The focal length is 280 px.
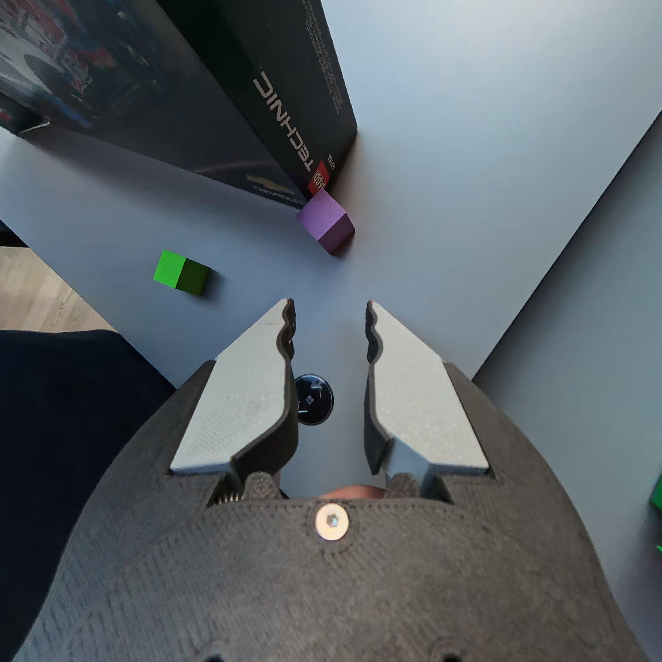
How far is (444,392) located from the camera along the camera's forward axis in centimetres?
8.2

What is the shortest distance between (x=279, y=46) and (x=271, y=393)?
142 mm

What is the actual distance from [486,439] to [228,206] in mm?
243

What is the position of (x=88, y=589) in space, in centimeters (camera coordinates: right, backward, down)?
(-3.9, -4.5, 4.2)

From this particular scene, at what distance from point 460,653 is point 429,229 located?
0.18m

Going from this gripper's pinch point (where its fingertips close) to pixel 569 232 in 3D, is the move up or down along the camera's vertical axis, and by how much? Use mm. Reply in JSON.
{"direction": "up", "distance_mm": 40}

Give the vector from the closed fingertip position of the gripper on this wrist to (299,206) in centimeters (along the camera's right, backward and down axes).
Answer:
(-2.3, -5.1, -7.7)

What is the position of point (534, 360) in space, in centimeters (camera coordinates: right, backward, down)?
(15.3, -20.8, 2.2)

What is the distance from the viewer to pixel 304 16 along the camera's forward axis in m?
0.12

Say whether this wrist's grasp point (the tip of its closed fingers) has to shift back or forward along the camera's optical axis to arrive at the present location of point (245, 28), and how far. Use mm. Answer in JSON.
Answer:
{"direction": "back", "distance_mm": 51}

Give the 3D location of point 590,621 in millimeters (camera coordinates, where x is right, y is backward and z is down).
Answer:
(39, -42, 44)

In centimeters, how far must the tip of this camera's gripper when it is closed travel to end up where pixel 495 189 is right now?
12.4

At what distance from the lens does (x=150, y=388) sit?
0.746ft

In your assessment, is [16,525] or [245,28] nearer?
[245,28]

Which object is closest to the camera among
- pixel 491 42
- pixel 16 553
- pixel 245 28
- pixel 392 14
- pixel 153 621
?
pixel 153 621

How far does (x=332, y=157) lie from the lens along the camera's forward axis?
0.18 metres

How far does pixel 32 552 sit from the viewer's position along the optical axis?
0.13 meters

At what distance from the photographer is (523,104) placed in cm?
16.7

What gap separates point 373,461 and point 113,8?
17.4 centimetres

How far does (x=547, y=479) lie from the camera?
0.06m

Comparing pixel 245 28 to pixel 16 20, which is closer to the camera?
pixel 245 28

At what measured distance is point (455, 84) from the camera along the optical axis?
0.595ft

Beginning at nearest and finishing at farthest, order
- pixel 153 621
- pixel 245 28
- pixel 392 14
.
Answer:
pixel 153 621, pixel 245 28, pixel 392 14

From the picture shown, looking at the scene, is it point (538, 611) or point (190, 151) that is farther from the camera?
point (190, 151)

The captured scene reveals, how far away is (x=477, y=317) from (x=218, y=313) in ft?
0.62

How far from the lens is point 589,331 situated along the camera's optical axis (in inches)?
7.84

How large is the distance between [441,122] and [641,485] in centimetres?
27.4
